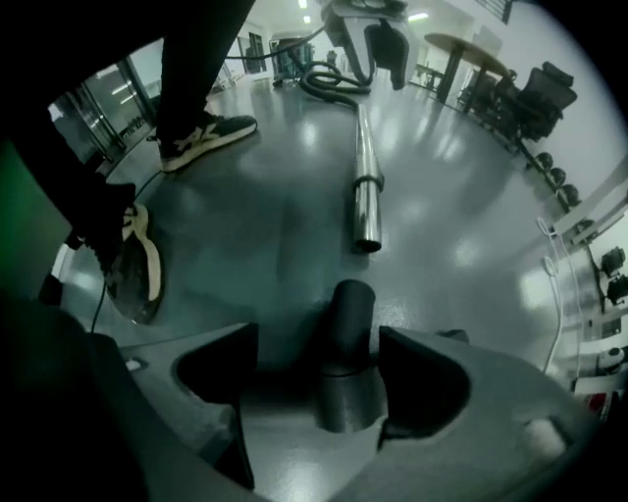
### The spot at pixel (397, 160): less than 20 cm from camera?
no

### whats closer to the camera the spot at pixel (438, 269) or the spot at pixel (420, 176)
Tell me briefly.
It looks like the spot at pixel (438, 269) is nearer.

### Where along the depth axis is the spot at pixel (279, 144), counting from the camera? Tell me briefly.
I'd estimate 28.2 cm.

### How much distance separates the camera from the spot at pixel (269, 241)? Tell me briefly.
The depth is 18.4 cm.

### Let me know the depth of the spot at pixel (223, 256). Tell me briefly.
Looks like 17.6 cm.

